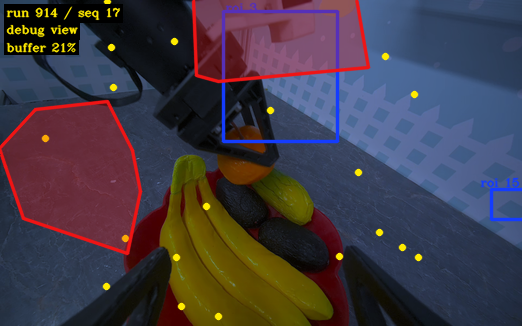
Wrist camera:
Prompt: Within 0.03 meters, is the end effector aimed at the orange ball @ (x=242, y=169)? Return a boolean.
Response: True

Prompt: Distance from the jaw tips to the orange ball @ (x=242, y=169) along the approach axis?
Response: Roughly 0.102 meters.

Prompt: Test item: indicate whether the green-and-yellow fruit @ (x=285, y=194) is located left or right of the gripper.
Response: Right.

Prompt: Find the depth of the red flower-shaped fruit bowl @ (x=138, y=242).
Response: Roughly 0.209 meters.

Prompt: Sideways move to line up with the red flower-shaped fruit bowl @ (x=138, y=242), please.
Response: Left 0.134 meters.

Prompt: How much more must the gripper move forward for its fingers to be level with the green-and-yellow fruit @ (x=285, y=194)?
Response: Roughly 0.143 meters.

